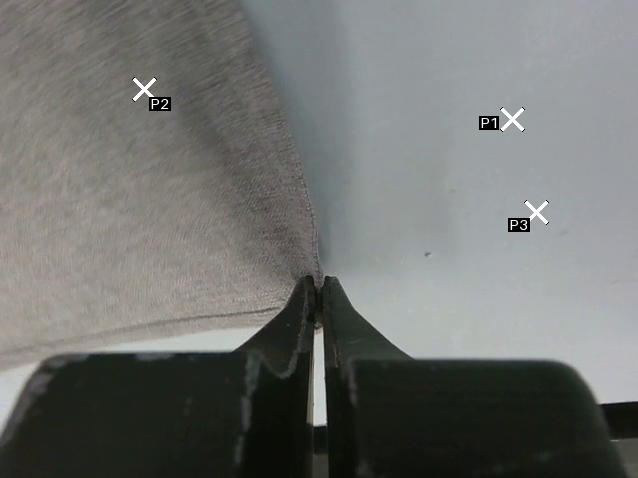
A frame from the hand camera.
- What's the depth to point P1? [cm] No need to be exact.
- About 12 cm.
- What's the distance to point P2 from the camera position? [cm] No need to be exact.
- About 12 cm.
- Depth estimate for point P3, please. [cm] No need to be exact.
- About 14 cm.
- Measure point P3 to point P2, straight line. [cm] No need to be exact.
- About 13 cm.
